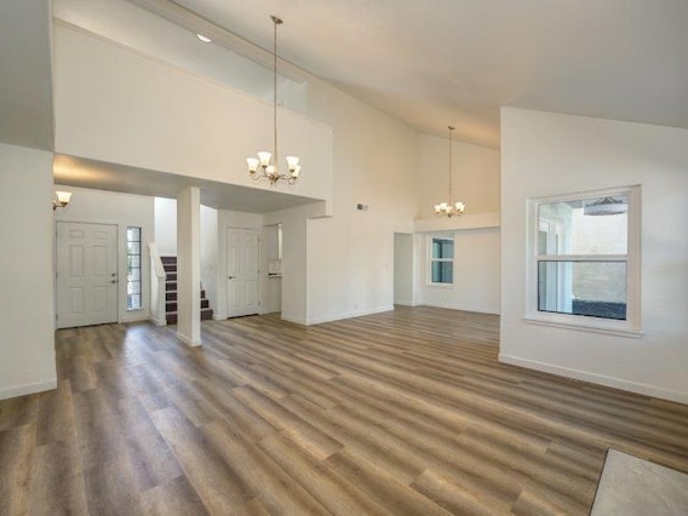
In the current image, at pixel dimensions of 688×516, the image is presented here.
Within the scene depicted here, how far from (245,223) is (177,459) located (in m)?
6.08

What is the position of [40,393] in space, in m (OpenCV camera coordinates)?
(-3.09, 1.38, 3.42)

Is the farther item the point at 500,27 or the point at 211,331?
the point at 211,331

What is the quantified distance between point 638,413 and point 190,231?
19.1 feet

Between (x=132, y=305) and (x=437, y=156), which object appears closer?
(x=132, y=305)

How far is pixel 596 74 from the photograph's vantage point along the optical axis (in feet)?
8.69

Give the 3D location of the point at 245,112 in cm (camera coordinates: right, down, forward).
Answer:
(-150, -222, 504)

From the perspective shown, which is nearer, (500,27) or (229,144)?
(500,27)

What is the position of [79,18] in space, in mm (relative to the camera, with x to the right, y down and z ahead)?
(-4093, -3701, 5195)

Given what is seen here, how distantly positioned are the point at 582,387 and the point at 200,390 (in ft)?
13.1

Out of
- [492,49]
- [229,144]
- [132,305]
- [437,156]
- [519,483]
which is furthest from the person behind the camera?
[437,156]

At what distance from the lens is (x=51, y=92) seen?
2.18m

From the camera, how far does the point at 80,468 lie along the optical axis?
2190 millimetres

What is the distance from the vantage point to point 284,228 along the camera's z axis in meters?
7.39

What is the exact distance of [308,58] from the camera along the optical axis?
5.36 m

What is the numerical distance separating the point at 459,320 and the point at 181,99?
6417mm

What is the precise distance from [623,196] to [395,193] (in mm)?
5538

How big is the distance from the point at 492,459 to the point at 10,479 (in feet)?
10.2

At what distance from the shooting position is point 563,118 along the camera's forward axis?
3706 mm

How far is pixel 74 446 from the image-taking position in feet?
8.06

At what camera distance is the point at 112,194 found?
6953 mm

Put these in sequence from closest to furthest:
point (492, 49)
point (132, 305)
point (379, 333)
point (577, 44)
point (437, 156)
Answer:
point (577, 44) < point (492, 49) < point (379, 333) < point (132, 305) < point (437, 156)

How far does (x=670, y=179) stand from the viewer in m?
3.05
